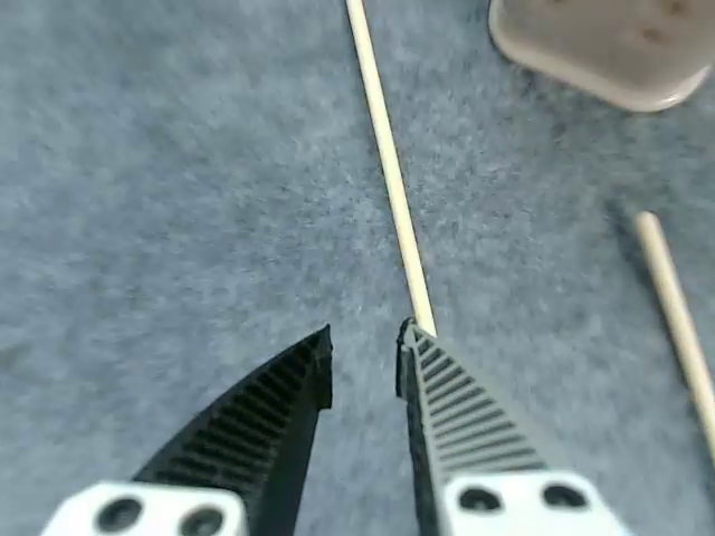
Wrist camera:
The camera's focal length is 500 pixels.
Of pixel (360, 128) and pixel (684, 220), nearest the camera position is pixel (684, 220).
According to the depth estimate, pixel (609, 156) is 165 mm from the camera.
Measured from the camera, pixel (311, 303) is 194 mm away.
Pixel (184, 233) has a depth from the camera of 209 mm.
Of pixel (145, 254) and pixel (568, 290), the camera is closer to pixel (568, 290).
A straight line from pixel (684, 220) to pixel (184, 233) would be 181 mm long.
